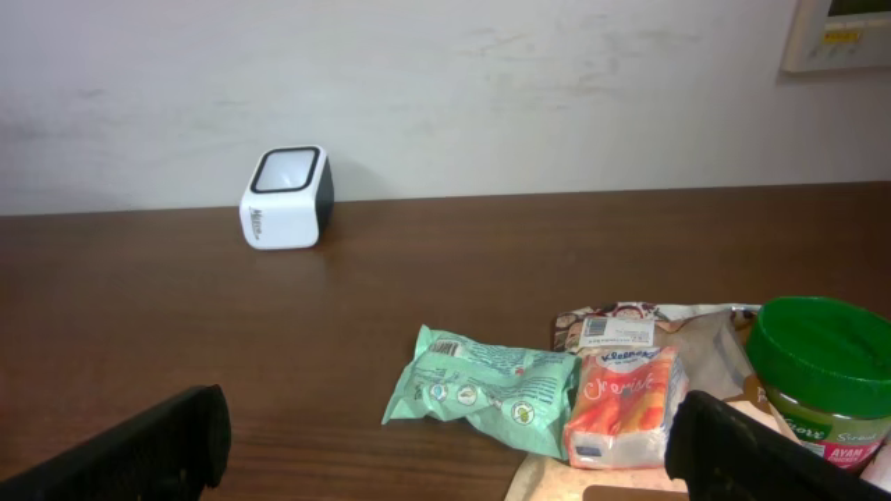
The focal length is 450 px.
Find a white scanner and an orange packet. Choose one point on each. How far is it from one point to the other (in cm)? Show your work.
White scanner: pixel (287, 198), depth ≈ 50.4 cm
Orange packet: pixel (623, 408), depth ≈ 22.5 cm
Difference across the image ≈ 29.6 cm
Depth difference = 50.4 − 22.5 = 27.9 cm
Total distance = √(difference across the image² + depth difference²) = √(29.6² + 27.9²) = 40.7 cm
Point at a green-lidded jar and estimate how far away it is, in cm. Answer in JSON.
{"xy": [824, 365], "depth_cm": 20.7}
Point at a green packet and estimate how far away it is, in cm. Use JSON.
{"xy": [479, 394], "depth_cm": 26.3}
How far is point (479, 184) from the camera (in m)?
0.616
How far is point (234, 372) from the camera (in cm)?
35.4
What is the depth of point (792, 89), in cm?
52.1
